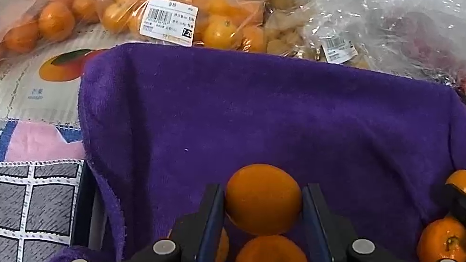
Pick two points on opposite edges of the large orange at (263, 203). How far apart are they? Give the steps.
Physical span ≈ 2.9 cm
Opposite edges: (263, 164), (263, 235)
Span in pixels = 235 − 164 = 71 px
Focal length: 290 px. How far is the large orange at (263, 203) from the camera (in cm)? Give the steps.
Depth = focal length × physical span / span in pixels = 290 × 2.9 / 71 = 11.8 cm
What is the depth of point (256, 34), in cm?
25.9
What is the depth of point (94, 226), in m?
0.129
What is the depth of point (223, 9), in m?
0.248
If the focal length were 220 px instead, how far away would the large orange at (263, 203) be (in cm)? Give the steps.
Depth = focal length × physical span / span in pixels = 220 × 2.9 / 71 = 9.0 cm
